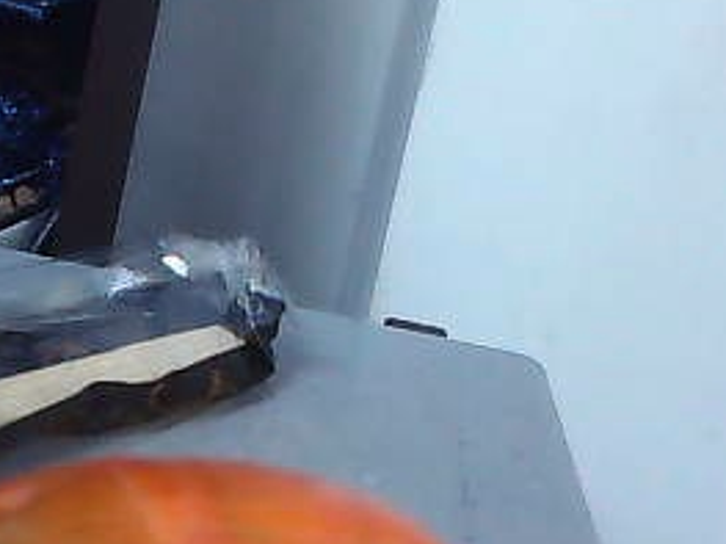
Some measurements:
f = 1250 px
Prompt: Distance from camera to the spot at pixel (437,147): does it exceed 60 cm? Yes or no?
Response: No.

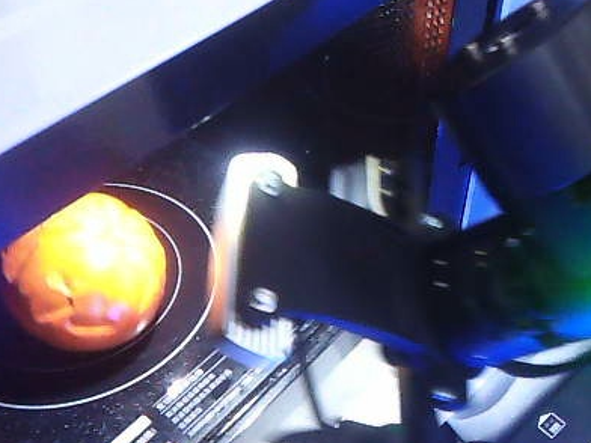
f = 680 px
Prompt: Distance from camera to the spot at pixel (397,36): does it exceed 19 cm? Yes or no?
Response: Yes.

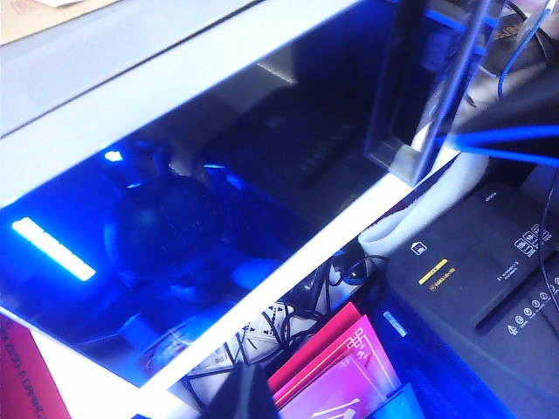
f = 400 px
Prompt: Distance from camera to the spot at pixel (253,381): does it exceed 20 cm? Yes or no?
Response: No.

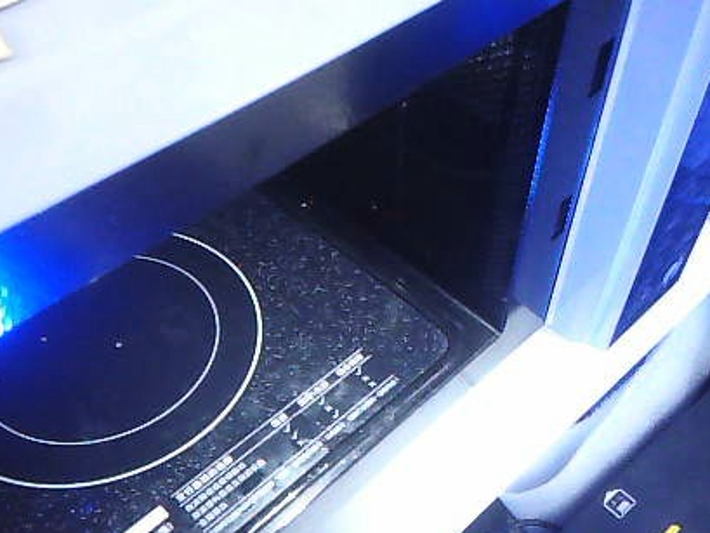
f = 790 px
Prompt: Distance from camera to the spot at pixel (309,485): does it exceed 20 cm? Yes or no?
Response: Yes.

